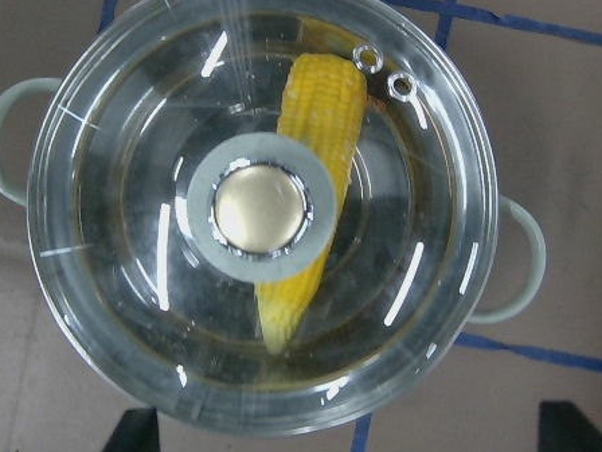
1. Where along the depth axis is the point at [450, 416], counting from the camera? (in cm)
I'd estimate 46.4 cm.
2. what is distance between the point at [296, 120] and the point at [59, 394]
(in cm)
Somewhere around 27.0 cm.
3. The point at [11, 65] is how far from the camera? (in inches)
About 17.5 in from the camera.
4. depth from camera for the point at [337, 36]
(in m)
Looks like 0.340 m.
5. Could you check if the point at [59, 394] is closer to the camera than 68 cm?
yep
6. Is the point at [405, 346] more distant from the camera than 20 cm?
yep
